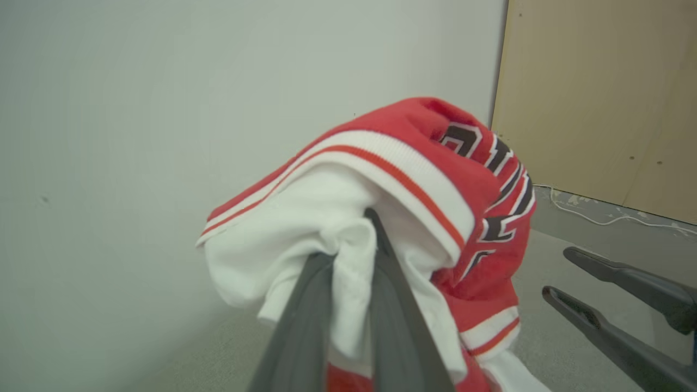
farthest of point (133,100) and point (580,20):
point (580,20)
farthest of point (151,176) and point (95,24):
point (151,176)
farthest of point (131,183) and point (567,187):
point (567,187)
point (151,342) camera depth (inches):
18.2
